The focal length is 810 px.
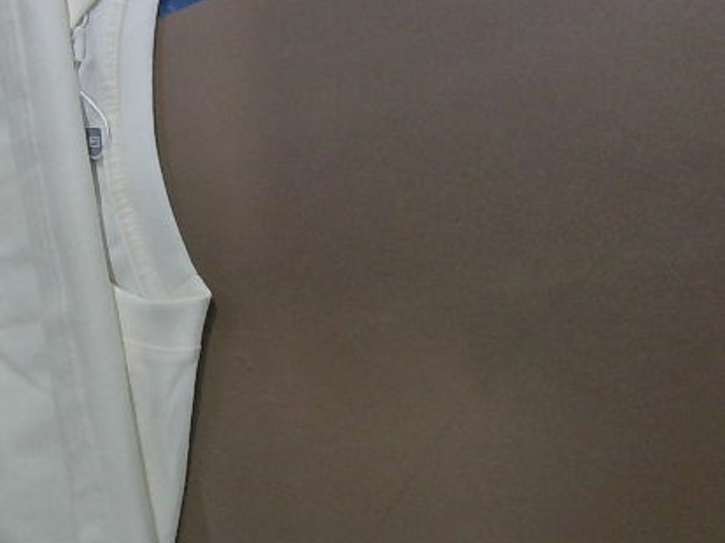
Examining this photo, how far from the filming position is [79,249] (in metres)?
0.356

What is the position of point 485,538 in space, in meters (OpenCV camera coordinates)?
(0.043, 0.095, 0.301)

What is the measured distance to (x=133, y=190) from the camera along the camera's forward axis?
0.353m

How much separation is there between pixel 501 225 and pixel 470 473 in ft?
0.299

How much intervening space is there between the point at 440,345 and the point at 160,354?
119mm

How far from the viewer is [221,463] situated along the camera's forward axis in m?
0.337

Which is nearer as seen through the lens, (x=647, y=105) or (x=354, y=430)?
(x=647, y=105)

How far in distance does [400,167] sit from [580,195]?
6.8 cm

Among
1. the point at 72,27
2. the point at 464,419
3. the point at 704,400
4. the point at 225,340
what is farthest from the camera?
the point at 72,27

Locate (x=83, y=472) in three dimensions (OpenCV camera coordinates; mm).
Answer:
(-121, 87, 349)

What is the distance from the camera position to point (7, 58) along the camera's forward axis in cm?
37.9

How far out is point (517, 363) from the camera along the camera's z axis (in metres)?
0.300

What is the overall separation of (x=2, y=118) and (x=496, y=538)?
0.290m

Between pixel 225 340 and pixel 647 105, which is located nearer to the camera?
pixel 647 105

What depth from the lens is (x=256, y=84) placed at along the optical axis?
1.112 ft

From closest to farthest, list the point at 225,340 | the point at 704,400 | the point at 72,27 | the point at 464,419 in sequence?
the point at 704,400 → the point at 464,419 → the point at 225,340 → the point at 72,27

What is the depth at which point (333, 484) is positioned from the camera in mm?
321

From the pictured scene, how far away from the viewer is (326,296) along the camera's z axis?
325 mm

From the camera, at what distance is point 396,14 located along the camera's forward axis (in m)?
0.320

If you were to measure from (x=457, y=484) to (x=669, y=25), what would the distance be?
0.179 m

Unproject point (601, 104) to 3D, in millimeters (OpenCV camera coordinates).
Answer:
(85, -60, 294)

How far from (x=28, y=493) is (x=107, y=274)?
0.342 ft

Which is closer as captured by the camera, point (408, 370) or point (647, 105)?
point (647, 105)
